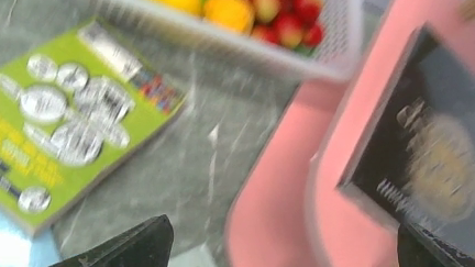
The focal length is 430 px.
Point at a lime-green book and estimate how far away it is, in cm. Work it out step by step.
Pixel: (57, 117)
Edge pixels: (11, 63), (105, 174)
Size in pixels = sqrt((105 - 11)^2 + (174 - 63)^2) = 145 px
Physical size: about 13.1 cm
Distance from the camera = focal length * physical size / size in pixels = 430 * 13.1 / 145 = 38.8 cm
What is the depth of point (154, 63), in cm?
49.3
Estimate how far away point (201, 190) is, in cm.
48.8
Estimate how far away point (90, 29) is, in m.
0.439
